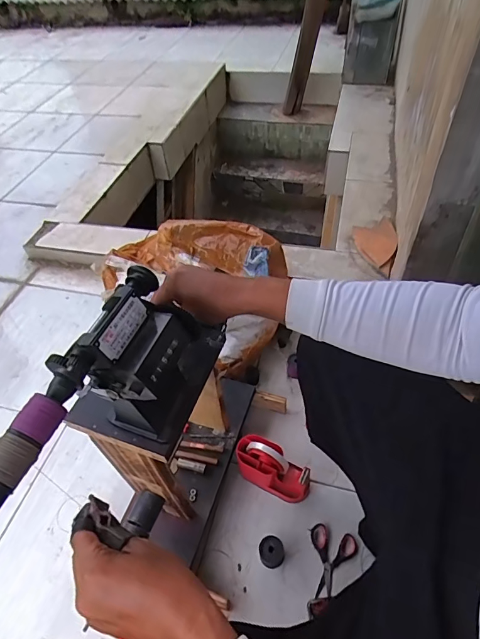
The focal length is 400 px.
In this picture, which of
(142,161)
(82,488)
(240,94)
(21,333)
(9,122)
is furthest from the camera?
(240,94)

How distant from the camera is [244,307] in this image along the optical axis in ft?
1.611

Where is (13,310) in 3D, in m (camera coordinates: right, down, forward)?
(-0.689, -0.028, 1.225)

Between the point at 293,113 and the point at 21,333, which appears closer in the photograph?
the point at 21,333

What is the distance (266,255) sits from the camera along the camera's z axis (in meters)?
0.972

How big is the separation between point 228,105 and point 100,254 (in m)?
1.612

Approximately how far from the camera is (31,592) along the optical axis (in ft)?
2.413

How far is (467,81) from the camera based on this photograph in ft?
1.870

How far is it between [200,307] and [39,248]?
1039 millimetres

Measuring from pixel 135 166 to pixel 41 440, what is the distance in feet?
5.109

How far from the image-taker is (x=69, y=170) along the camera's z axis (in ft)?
5.818

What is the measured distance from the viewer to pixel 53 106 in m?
2.260

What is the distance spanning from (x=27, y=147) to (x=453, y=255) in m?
1.974

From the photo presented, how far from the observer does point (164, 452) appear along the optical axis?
0.488 m

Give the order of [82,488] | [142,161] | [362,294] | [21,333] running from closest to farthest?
1. [362,294]
2. [82,488]
3. [21,333]
4. [142,161]

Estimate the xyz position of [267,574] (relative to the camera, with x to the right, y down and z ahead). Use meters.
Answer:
(0.050, 0.459, 0.724)

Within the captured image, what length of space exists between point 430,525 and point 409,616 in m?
0.093

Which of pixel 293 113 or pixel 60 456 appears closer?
pixel 60 456

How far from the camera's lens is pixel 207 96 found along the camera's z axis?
7.546ft

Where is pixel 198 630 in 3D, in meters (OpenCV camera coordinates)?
(-0.033, 0.253, 0.328)

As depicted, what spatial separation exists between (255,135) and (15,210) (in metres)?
1.434

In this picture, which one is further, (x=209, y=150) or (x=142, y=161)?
(x=209, y=150)

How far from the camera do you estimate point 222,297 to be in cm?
49.7
